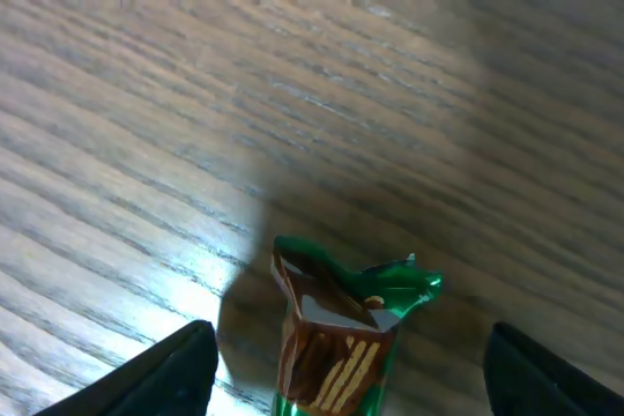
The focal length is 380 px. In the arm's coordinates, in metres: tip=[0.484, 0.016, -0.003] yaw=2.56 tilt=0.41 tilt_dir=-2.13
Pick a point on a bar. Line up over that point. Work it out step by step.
Bar: pixel (333, 341)
Going straight down, the gripper lands at: (343, 341)
Error right in the image: about -0.002 m
Error up in the image: about 0.006 m
Image right, in the arm's axes = (cos(yaw), sin(yaw)) = (cos(2.56), sin(2.56)) = (-0.836, 0.549)
Image up, in the arm's axes = (-sin(yaw), cos(yaw)) = (-0.549, -0.836)
Move = error right * image right + error up * image up = -0.002 * (-0.836, 0.549) + 0.006 * (-0.549, -0.836) = (-0.002, -0.006) m
New position = tip + move = (0.484, 0.016) + (-0.002, -0.006) = (0.482, 0.010) m
Distance to move = sqrt((-0.002)^2 + (-0.006)^2) = 0.006 m
Lined up before the move (within 0.02 m)? 0.006 < 0.02, so yes
